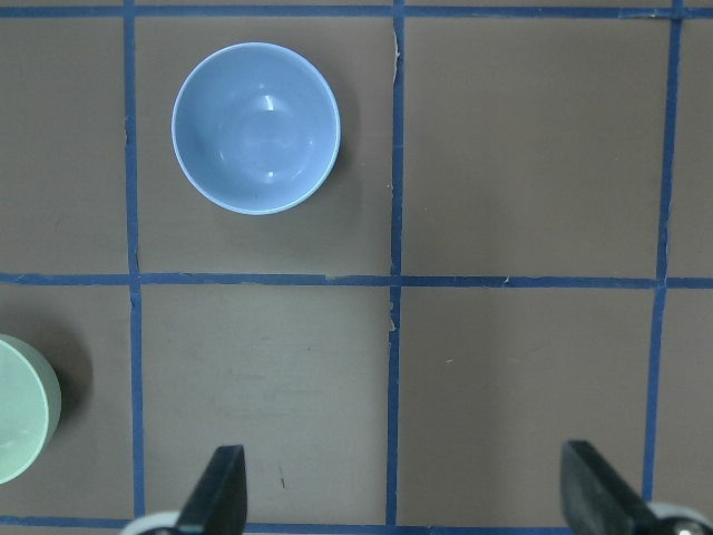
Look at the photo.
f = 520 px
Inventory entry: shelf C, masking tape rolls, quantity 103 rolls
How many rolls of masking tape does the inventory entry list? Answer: The entry lists 103 rolls.
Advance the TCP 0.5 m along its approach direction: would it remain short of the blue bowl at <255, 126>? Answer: nope
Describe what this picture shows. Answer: A robot gripper's two dark fingers reach in from the bottom edge over a brownish surface marked with a blue grid, with a light blue bowl near the top and a pale green round dish partly in view at the left.
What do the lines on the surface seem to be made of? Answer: They seem to be made of strips of adhesive tape.
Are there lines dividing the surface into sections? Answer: Yes, lines divide the surface into a grid.
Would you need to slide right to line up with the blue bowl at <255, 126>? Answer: nope
